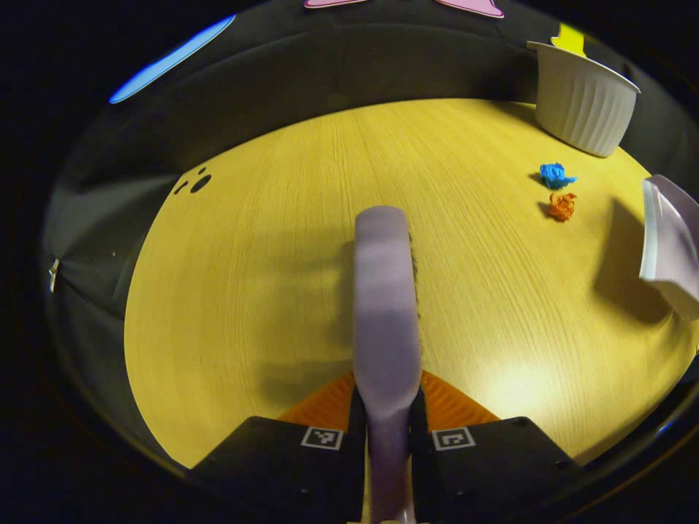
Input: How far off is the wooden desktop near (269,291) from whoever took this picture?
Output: 0.204 meters.
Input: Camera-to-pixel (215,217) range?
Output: 0.289 meters.
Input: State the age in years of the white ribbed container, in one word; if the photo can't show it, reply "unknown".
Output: Unknown
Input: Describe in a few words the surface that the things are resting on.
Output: a yellowish wood-grain tabletop
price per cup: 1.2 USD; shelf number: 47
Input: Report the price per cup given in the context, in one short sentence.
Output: The price per cup is 1.2 USD.
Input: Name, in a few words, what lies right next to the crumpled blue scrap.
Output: a crumpled orange scrap
